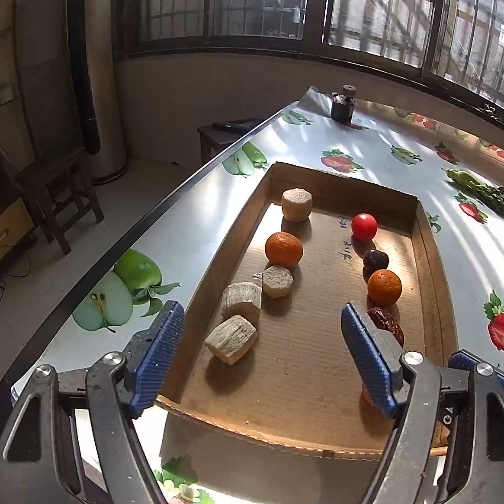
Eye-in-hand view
Input: How much is the width of the tangerine near 282,247?
A. 1.3 in
B. 2.7 in
Output: A.
Input: Which one is closer up, the tomato near 364,225 or the tangerine near 282,247?
A. the tangerine
B. the tomato
Output: A.
Input: how far is it the shallow cardboard tray near 291,393 to the wooden stool near 65,165
A. 160.7 in
B. 94.0 in
C. 55.0 in
Output: C.
Input: Check which of the wooden stool near 65,165 and the shallow cardboard tray is farther from the camera.
A. the wooden stool
B. the shallow cardboard tray
Output: A.
Input: If you stretched a string from the tomato near 364,225 straight to the tangerine near 282,247, how long would it be?
A. 3.9 in
B. 1.8 in
Output: A.
Input: So how far away from us is the pale chunk near 234,337 in this picture?
A. 15.8 in
B. 6.6 in
C. 10.2 in
Output: B.
